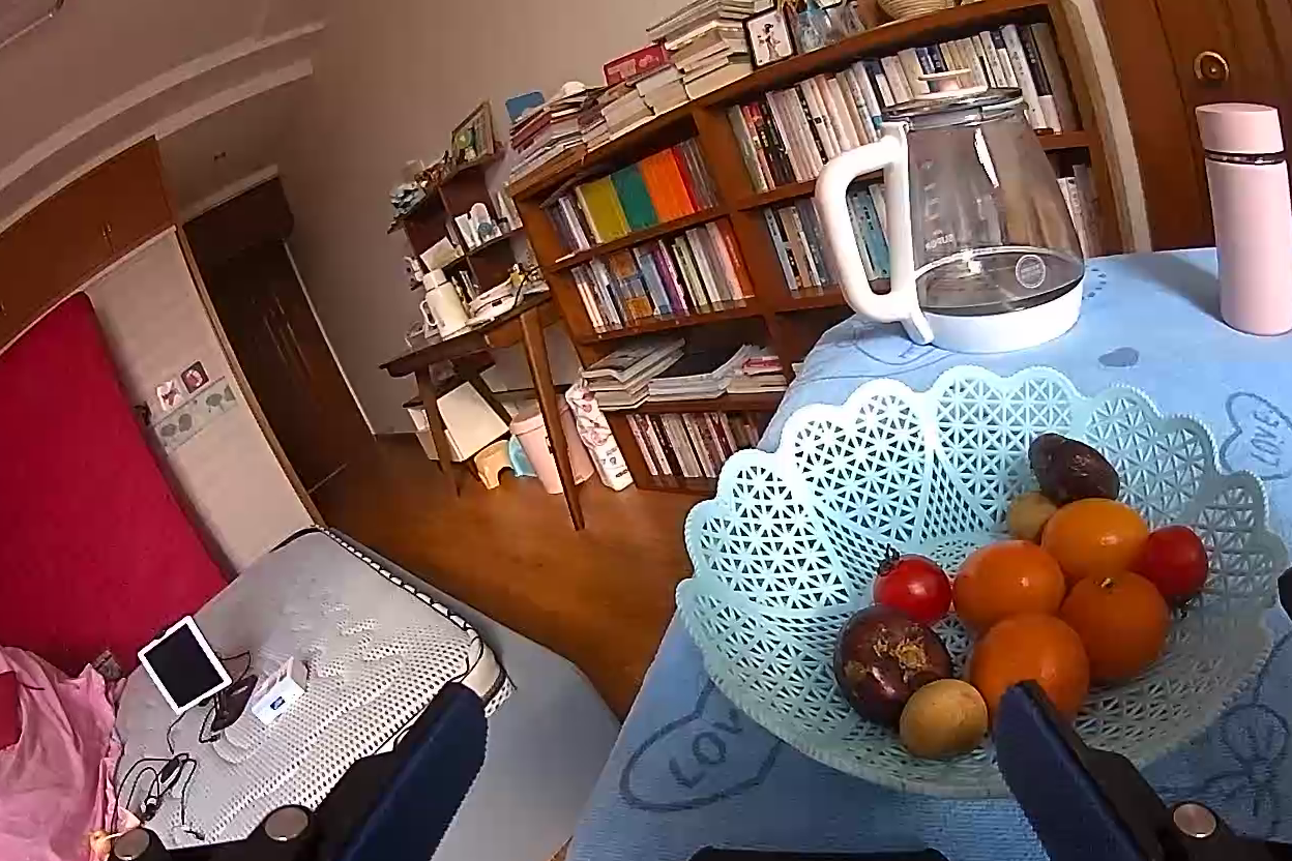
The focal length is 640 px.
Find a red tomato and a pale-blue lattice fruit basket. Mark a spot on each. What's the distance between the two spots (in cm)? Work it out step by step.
Red tomato: pixel (916, 586), depth ≈ 22.1 cm
Pale-blue lattice fruit basket: pixel (905, 470), depth ≈ 28.9 cm
Gap across the image ≈ 4.8 cm
Depth gap = 28.9 - 22.1 = 6.8 cm
Distance = √(gap across the image² + depth gap²) = √(4.8² + 6.8²) = 8.3 cm
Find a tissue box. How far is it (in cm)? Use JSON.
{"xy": [284, 684], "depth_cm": 96.1}
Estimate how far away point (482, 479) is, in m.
2.89
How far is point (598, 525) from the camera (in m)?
2.16
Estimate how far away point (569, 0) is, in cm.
142.2
